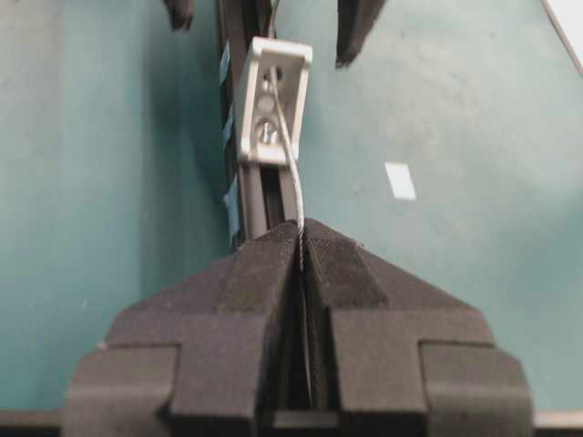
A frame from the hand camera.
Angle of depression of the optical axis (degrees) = 55
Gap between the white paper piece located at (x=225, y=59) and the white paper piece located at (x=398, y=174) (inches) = 3.0
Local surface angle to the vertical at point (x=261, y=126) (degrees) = 75
